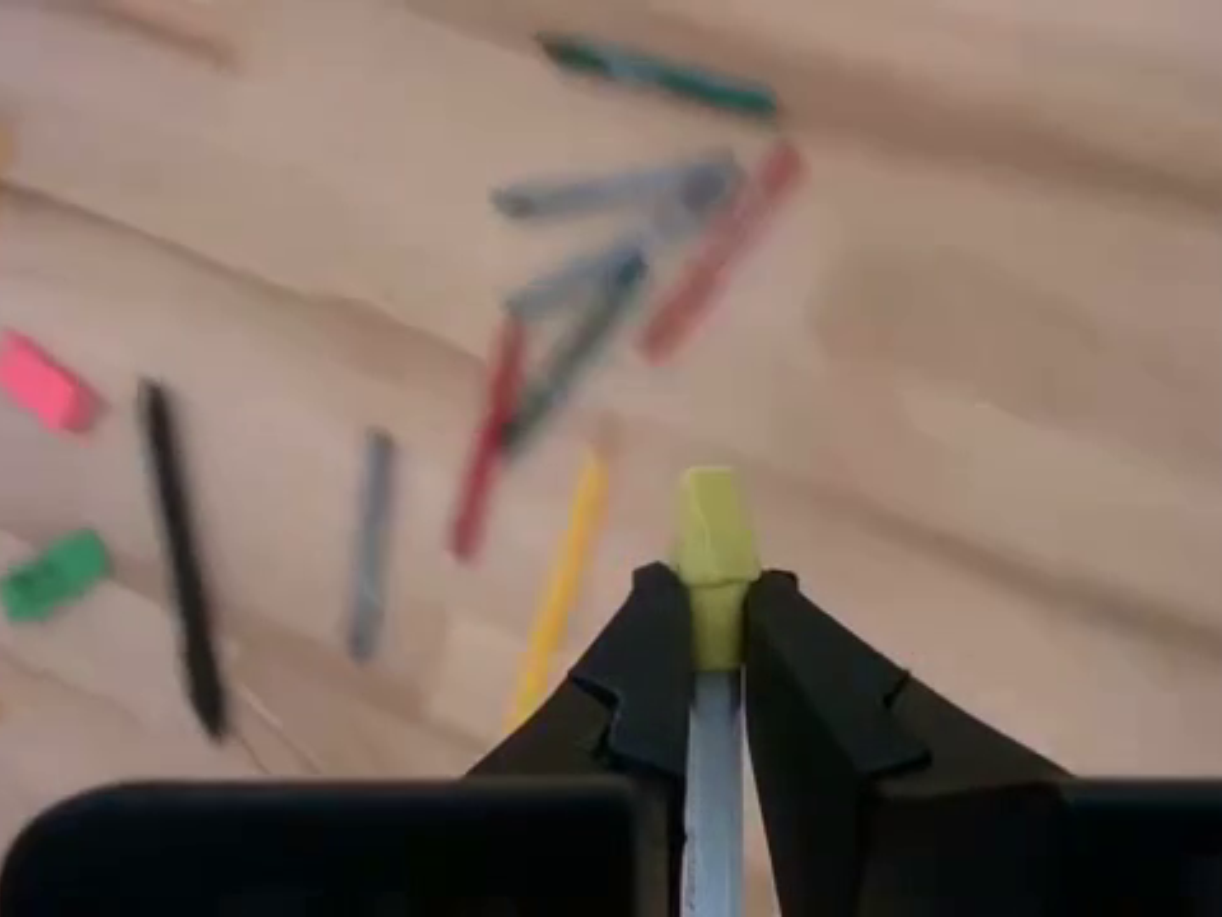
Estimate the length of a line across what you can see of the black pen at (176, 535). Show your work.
True size ≈ 14.6 cm
Endpoints: (149, 379), (213, 738)
Size in pixels = √((213 − 149)² + (738 − 379)²) = 365 px
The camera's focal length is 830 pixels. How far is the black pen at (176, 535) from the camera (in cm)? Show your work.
Distance = focal length × true size / size in pixels = 830 × 14.6 / 365 = 33.2 cm
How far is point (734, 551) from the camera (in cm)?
10.6
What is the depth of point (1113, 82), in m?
0.27
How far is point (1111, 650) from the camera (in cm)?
27.2
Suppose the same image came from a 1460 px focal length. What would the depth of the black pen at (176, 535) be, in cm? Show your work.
Distance = focal length × true size / size in pixels = 1460 × 14.6 / 365 = 58.4 cm
